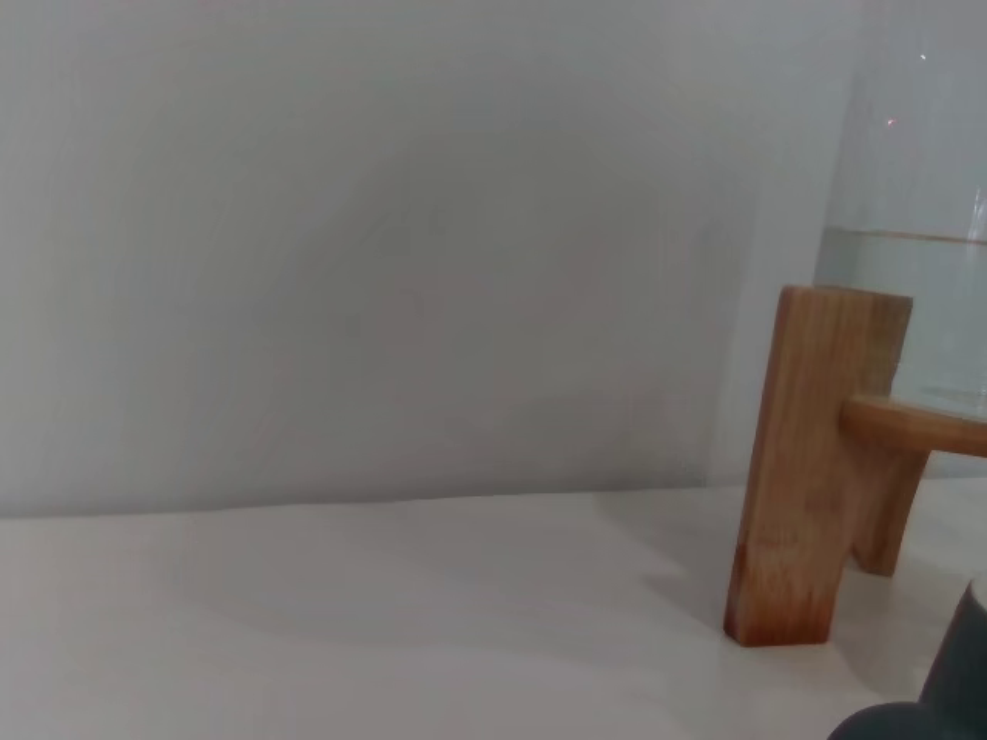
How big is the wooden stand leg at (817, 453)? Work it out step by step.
Actual span: about 14.0 cm
Edge pixels: (783, 644), (847, 292)
Span in pixels = sqrt((847 - 783)^2 + (644 - 292)^2) = 358 px
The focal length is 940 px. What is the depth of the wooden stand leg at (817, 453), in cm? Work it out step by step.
Depth = focal length * actual span / span in pixels = 940 * 14.0 / 358 = 36.8 cm
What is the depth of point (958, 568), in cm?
50.3
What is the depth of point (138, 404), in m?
0.44
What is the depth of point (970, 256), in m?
0.35
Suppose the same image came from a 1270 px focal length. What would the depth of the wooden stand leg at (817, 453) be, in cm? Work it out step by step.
Depth = focal length * actual span / span in pixels = 1270 * 14.0 / 358 = 49.7 cm
